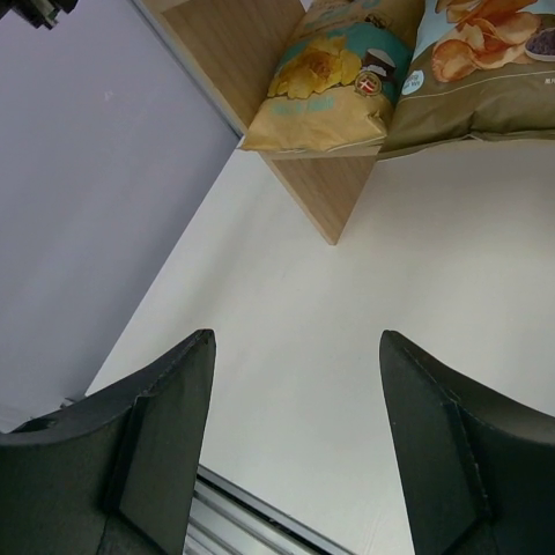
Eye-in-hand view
the chip bag at <340, 72> ahead of fingertips along the gripper's axis (inches) = 16
lateral move to align with the chip bag at <340, 72> (inches; positive means right) = 2
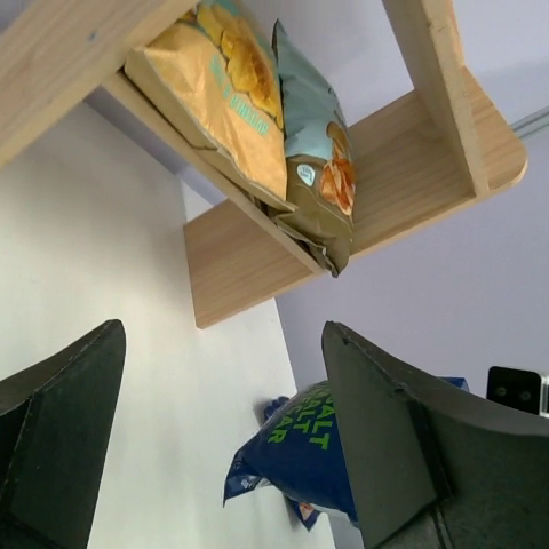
the bag at <206, 73> ahead of fingertips along the gripper's axis (inches) = 10
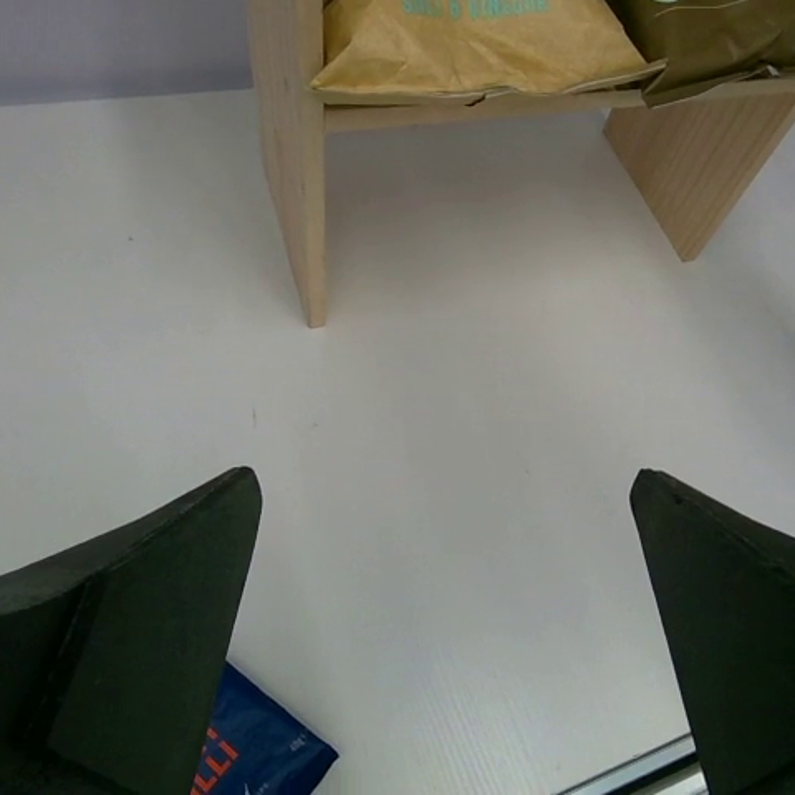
the shelf leg at <285, 25> ahead of fingertips along the gripper's axis (inches) = 12
